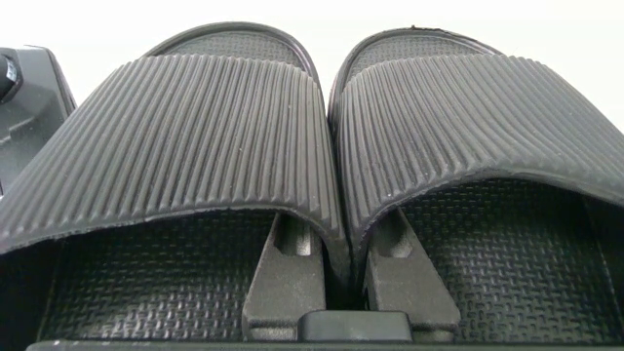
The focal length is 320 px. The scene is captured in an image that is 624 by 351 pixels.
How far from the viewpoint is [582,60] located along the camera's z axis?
290 millimetres

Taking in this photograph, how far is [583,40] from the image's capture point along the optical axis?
30.0cm

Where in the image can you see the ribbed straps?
(175, 127)
